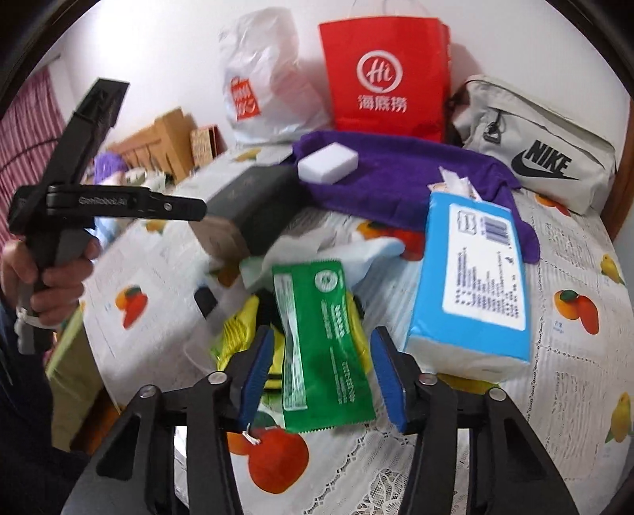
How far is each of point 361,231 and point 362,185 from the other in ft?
0.317

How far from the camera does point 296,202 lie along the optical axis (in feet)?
0.959

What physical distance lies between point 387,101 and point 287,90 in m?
0.195

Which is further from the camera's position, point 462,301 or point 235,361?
point 462,301

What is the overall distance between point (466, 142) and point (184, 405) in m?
0.517

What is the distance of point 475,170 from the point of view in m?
0.316

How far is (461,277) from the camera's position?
5.72 inches

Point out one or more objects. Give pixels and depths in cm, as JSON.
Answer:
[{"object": "white sponge", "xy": [328, 163], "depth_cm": 31.8}, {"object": "blue tissue pack", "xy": [472, 285], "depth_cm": 14.0}, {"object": "green packet", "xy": [321, 349], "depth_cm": 14.5}, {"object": "purple cloth", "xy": [400, 174], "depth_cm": 34.1}]

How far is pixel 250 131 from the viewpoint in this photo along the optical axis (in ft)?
1.579

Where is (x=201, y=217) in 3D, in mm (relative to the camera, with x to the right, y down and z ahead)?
(-98, -42, 178)

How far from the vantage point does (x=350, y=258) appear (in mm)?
202

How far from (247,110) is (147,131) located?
33.15 inches

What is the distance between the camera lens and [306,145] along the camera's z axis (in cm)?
39.2

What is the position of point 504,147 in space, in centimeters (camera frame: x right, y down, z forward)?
(30.2, -20.2, 28.2)

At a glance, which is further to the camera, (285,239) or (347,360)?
(285,239)

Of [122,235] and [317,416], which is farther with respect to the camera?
[122,235]

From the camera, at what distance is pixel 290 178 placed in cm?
26.7

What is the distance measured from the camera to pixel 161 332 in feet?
0.703
